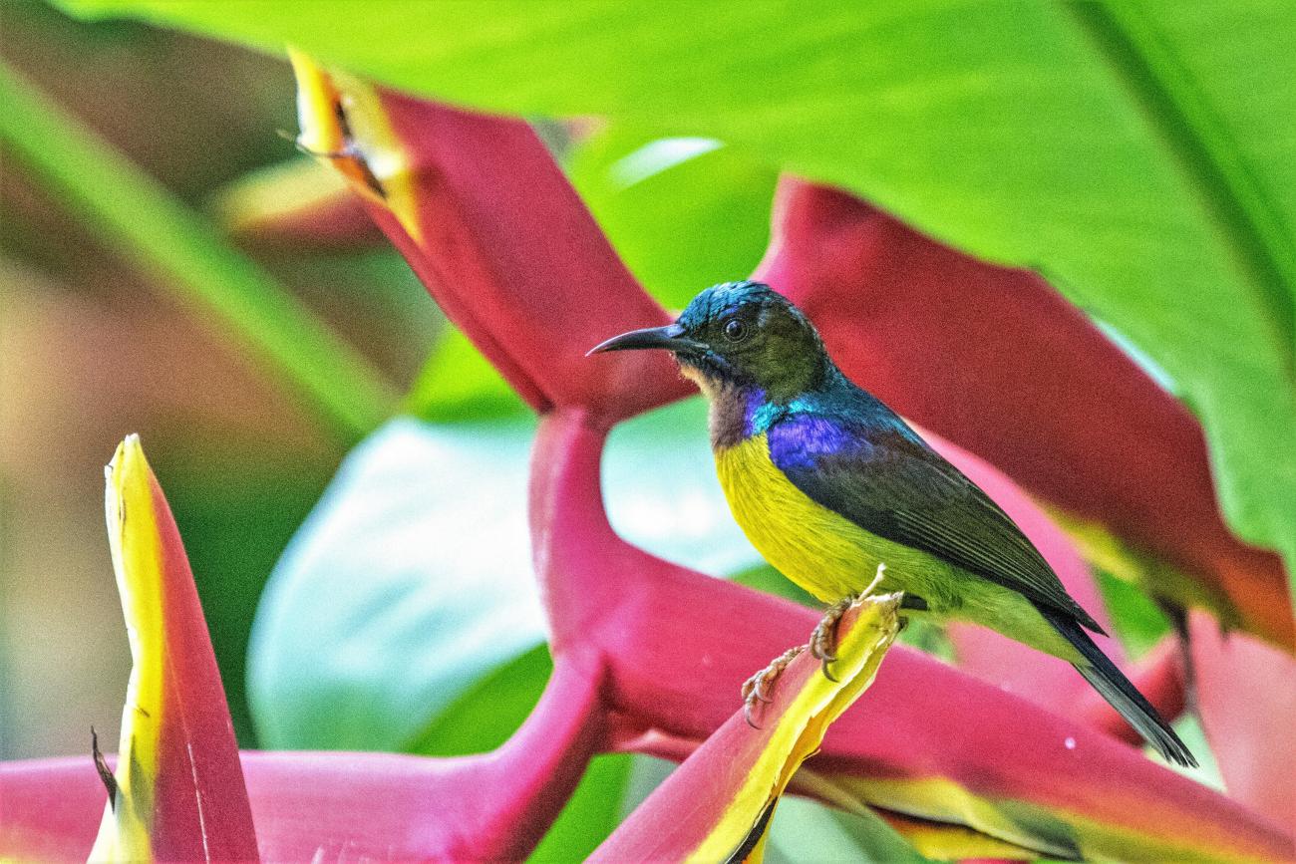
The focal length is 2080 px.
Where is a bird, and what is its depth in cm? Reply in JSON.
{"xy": [863, 493], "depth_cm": 29.8}
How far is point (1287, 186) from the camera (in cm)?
34.9
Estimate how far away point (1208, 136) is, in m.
0.341
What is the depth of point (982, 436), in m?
0.331
